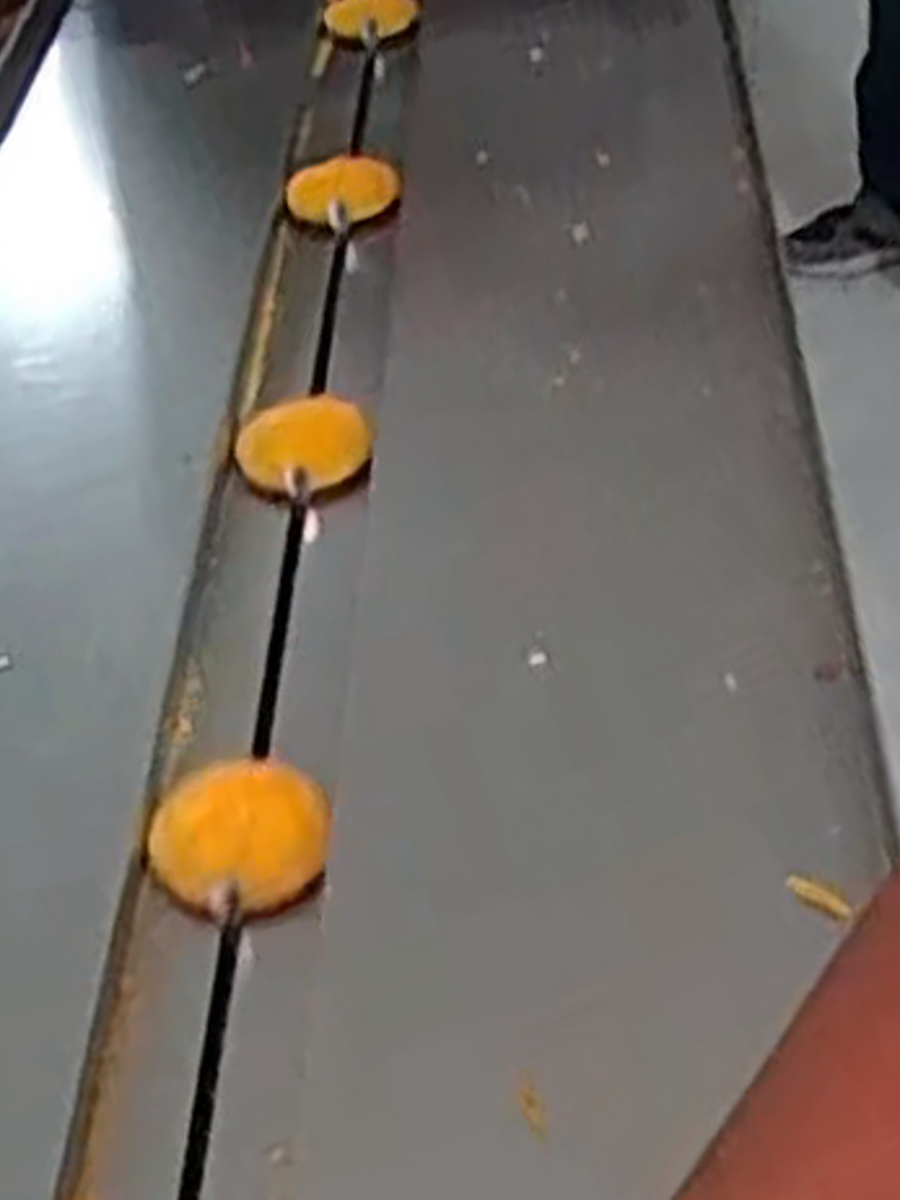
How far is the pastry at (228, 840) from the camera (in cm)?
71.4
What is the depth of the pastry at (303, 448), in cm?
90.9
